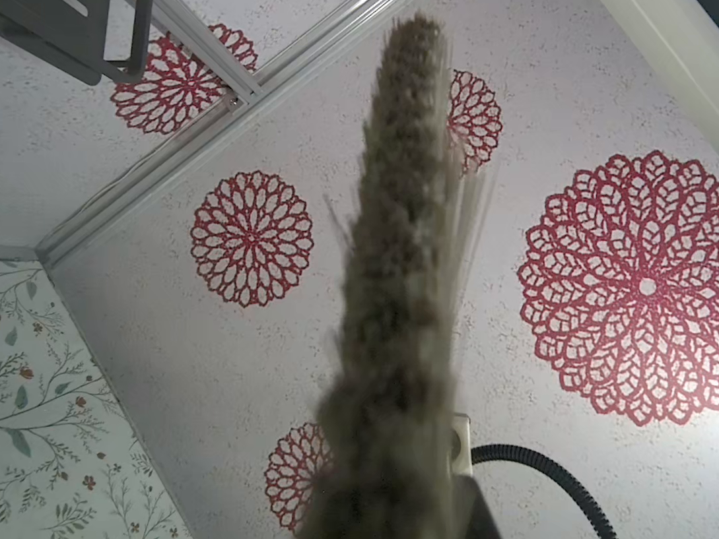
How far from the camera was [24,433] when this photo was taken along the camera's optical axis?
22.33 inches

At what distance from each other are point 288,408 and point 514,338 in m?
0.368

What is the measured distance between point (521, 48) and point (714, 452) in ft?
2.094

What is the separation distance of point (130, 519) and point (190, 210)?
42.0 centimetres

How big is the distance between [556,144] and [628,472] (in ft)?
1.549

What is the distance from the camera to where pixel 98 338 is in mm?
796

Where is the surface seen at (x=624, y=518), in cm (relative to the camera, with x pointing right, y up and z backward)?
(39.2, -34.3, -62.8)

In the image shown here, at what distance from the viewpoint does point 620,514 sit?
629 millimetres

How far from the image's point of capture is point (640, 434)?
625 millimetres

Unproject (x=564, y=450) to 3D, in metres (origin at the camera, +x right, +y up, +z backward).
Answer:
(0.309, -0.255, -0.646)

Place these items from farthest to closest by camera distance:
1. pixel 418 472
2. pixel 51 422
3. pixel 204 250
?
pixel 204 250 → pixel 51 422 → pixel 418 472

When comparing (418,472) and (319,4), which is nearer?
(418,472)

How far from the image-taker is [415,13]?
2.292ft

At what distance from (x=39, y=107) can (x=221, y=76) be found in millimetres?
211

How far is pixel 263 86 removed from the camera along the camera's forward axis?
719mm

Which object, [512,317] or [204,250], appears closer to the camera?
[512,317]

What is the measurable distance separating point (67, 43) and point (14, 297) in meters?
0.418

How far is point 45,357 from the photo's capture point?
652 millimetres

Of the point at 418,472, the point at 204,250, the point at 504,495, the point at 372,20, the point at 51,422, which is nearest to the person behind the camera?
the point at 418,472

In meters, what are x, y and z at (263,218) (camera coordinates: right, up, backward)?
(-0.152, 0.079, -0.748)

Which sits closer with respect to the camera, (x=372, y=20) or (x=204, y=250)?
(x=372, y=20)

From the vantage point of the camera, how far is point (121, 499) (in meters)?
0.622

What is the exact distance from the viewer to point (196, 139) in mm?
746
